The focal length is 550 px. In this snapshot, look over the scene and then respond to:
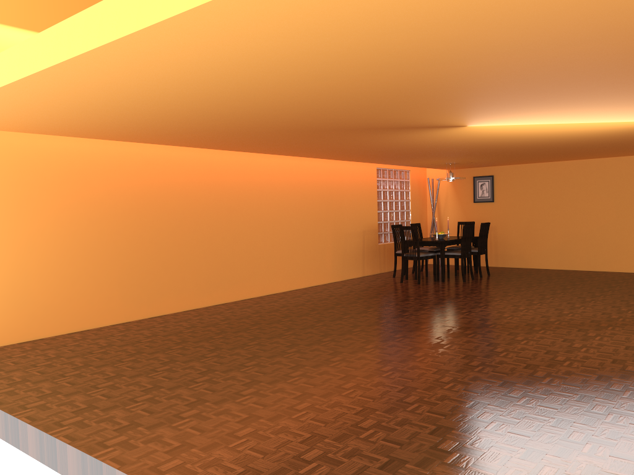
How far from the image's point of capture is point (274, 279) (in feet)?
23.1

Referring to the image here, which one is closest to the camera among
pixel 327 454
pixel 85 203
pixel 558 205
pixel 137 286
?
pixel 327 454

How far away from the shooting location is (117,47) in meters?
2.19

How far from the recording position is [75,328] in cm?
503

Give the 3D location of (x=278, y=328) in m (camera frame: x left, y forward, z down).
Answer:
(0.35, 4.94, 0.82)

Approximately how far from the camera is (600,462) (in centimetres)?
220

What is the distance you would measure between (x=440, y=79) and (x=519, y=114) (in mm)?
1447

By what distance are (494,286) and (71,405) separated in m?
5.51

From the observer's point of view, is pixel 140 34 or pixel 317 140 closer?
pixel 140 34

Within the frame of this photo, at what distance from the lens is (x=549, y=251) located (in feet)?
29.0

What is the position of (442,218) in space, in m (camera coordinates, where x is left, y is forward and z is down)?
(-2.29, 9.98, -0.34)

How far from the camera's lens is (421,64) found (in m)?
2.58

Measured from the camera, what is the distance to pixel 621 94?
3432 mm

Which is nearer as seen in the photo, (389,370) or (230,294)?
(389,370)

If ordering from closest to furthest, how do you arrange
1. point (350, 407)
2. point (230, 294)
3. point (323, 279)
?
point (350, 407) < point (230, 294) < point (323, 279)

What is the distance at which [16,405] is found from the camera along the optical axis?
3079mm

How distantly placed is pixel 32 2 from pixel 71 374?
10.5 feet

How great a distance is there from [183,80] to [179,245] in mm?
3364

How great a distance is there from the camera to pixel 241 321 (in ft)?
17.4

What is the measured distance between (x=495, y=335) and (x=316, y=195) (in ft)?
12.5

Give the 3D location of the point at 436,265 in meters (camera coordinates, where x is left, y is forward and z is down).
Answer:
(-1.71, 7.84, 0.40)

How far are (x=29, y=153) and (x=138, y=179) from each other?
106cm

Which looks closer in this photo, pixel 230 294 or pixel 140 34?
pixel 140 34
